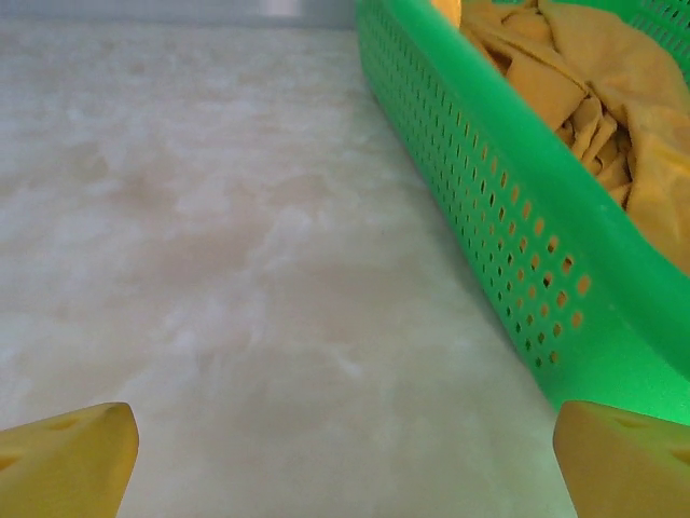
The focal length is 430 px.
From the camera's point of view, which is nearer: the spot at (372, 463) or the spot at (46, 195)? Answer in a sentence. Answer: That's the spot at (372, 463).
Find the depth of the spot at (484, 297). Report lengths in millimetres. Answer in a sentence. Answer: The spot at (484, 297) sits about 194mm away.
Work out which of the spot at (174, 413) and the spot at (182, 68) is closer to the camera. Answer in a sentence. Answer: The closer one is the spot at (174, 413).
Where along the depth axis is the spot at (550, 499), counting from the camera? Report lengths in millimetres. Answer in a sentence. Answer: It's 141mm away.
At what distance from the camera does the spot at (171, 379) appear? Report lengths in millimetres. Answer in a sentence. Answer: The camera is 159mm from the spot at (171, 379).
